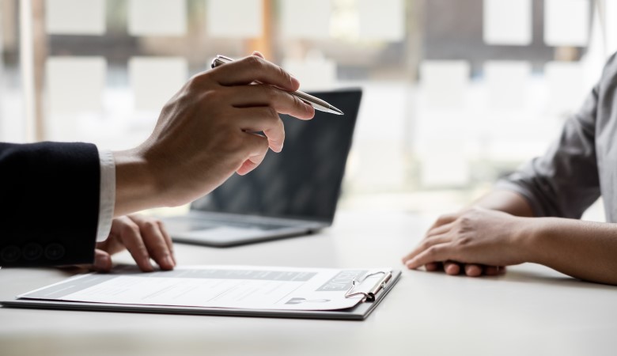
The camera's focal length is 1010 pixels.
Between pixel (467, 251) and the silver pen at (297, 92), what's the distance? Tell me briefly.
The distance is about 8.2 inches.
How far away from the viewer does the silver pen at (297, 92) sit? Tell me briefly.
Depth: 33.0 inches.
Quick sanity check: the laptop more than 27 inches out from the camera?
yes
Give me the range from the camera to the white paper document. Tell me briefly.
That's 31.7 inches.
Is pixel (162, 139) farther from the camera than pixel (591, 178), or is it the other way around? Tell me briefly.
Pixel (591, 178) is further.
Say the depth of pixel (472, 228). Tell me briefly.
36.0 inches or so.
